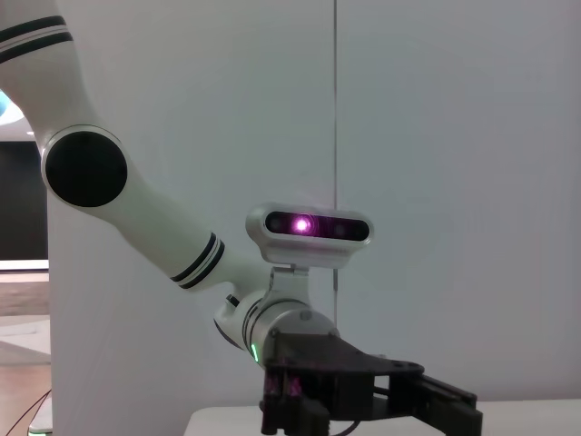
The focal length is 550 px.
What's the distance to pixel (507, 274) from the camera position? Reply in plain English.
Estimated at 0.719 m.

farther from camera: pixel (1, 222) than pixel (182, 142)?
Yes.

Which of the two, pixel (30, 288) or pixel (61, 187), is further from the camera? Reply in plain English.
Pixel (30, 288) lies farther out.

Is the gap between the camera and pixel (534, 195) smaller than 0.4 m?
No.

Could you check if pixel (156, 62) is closer to the camera than 1 m?
Yes.

